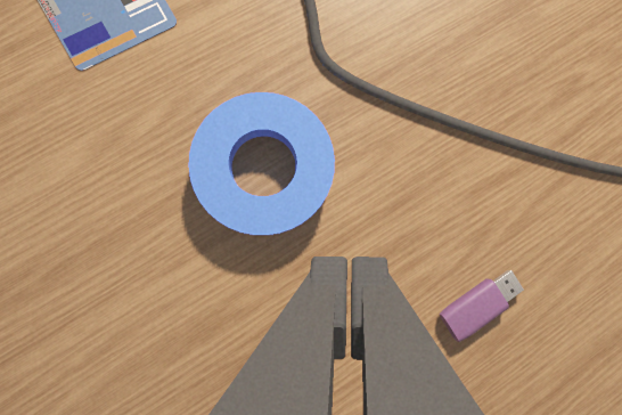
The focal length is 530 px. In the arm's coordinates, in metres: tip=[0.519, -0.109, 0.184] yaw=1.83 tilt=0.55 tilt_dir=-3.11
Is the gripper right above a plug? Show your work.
Plug: at (480, 306)
Going straight down, the gripper lands at: (311, 250)
Error right in the picture ≈ 0.084 m
Error up in the picture ≈ -0.027 m
Picture right, in the arm's axes = (cos(yaw), sin(yaw)) = (cos(1.83), sin(1.83)) = (-0.256, 0.967)
Picture up, in the arm's axes = (-sin(yaw), cos(yaw)) = (-0.967, -0.256)
Move = error right * picture right + error up * picture up = 0.084 * (-0.256, 0.967) + (-0.027) * (-0.967, -0.256) = (0.005, 0.088) m
Goal = tip + move = (0.519, -0.109) + (0.005, 0.088) = (0.524, -0.021) m
Length of the move = sqrt(0.005^2 + 0.088^2) = 0.088 m
Lined up (within 0.02 m)? 0.088 >= 0.02, so no
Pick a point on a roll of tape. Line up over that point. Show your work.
Roll of tape: at (248, 125)
Going straight down, the gripper lands at: (311, 250)
Error right in the picture ≈ -0.032 m
Error up in the picture ≈ 0.059 m
Picture right, in the arm's axes = (cos(yaw), sin(yaw)) = (cos(1.83), sin(1.83)) = (-0.256, 0.967)
Picture up, in the arm's axes = (-sin(yaw), cos(yaw)) = (-0.967, -0.256)
Move = error right * picture right + error up * picture up = -0.032 * (-0.256, 0.967) + 0.059 * (-0.967, -0.256) = (-0.049, -0.046) m
Goal = tip + move = (0.519, -0.109) + (-0.049, -0.046) = (0.470, -0.155) m
Length of the move = sqrt((-0.049)^2 + (-0.046)^2) = 0.067 m
Lined up before the move (within 0.02 m)? 0.067 >= 0.02, so no
